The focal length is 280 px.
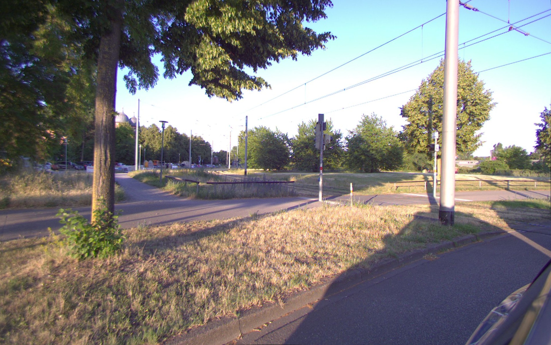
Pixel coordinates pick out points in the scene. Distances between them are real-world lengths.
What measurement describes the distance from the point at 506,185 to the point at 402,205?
52.2 feet

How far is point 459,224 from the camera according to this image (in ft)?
23.2

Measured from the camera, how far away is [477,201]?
13562 mm

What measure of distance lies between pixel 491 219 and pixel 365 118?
1712 inches

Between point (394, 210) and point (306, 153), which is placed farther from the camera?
point (306, 153)

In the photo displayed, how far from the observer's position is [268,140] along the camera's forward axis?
52000 mm

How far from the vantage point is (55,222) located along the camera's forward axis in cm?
668

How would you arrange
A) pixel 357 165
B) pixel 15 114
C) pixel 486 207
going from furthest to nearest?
1. pixel 357 165
2. pixel 15 114
3. pixel 486 207

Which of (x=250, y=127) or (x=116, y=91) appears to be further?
(x=250, y=127)

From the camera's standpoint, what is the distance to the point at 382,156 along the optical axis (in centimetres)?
4561

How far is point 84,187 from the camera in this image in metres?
12.4

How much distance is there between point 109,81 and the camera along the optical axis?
13.7ft

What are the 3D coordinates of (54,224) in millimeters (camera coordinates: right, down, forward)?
(-4928, 1201, 6457)

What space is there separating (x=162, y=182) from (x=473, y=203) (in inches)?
691

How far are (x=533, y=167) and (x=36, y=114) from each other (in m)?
76.0

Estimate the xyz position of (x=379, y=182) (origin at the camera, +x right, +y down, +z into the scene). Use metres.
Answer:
(9.05, 1.06, 23.87)

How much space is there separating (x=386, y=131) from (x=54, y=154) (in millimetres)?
57515

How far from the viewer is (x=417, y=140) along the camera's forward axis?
22007mm

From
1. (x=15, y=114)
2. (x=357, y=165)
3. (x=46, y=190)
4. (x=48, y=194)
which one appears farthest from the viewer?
(x=357, y=165)

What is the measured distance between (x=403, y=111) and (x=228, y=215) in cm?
1889

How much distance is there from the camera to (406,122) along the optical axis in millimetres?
22497

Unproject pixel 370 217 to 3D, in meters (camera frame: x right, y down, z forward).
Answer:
(2.64, 1.23, 7.63)

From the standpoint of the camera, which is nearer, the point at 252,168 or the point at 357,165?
the point at 357,165
